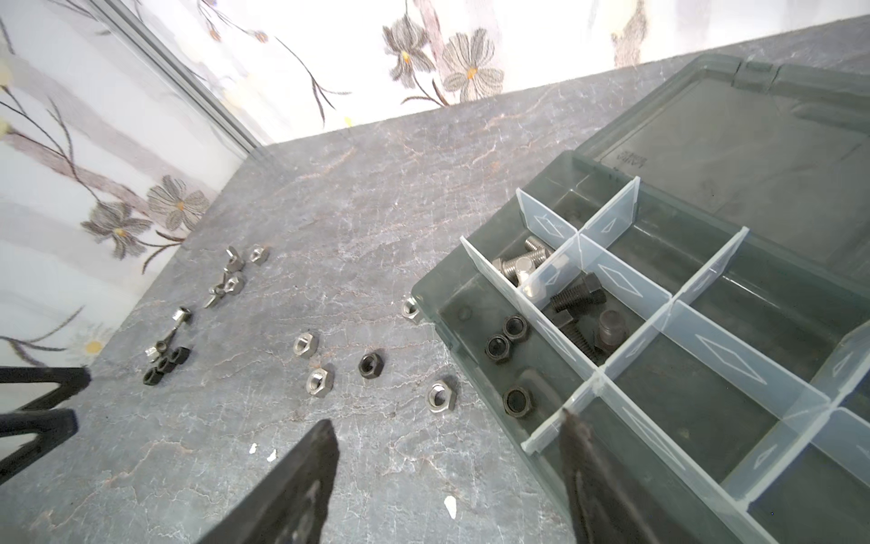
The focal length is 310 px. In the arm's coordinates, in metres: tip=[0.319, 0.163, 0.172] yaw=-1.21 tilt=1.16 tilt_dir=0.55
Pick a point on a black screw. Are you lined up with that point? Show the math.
Black screw: pixel (587, 293)
Where the gripper would land if it went straight down: (535, 477)
Offset right in the picture ≈ 0.065 m
Offset up in the picture ≈ 0.109 m
Picture right, in the arm's axes = (cos(yaw), sin(yaw)) = (cos(-1.21), sin(-1.21)) = (0.353, -0.936)
Picture up, in the arm's axes = (-sin(yaw), cos(yaw)) = (0.936, 0.353)
Move = offset right * picture right + offset up * picture up = 0.065 * (0.353, -0.936) + 0.109 * (0.936, 0.353) = (0.125, -0.022) m
Goal = tip + move = (0.319, 0.163) + (0.125, -0.022) = (0.444, 0.141) m
Length of the move = sqrt(0.125^2 + (-0.022)^2) = 0.127 m
Lined up (within 0.02 m)? 0.127 >= 0.02, so no
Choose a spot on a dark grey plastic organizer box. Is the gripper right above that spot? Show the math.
Dark grey plastic organizer box: pixel (726, 403)
Where the gripper would land if it went straight down: (535, 477)
Offset right in the picture ≈ 0.124 m
Offset up in the picture ≈ 0.031 m
Picture right, in the arm's axes = (cos(yaw), sin(yaw)) = (cos(-1.21), sin(-1.21)) = (0.353, -0.936)
Picture up, in the arm's axes = (-sin(yaw), cos(yaw)) = (0.936, 0.353)
Move = offset right * picture right + offset up * picture up = 0.124 * (0.353, -0.936) + 0.031 * (0.936, 0.353) = (0.073, -0.105) m
Goal = tip + move = (0.319, 0.163) + (0.073, -0.105) = (0.392, 0.058) m
Length of the move = sqrt(0.073^2 + (-0.105)^2) = 0.128 m
Lined up (within 0.02 m)? 0.128 >= 0.02, so no
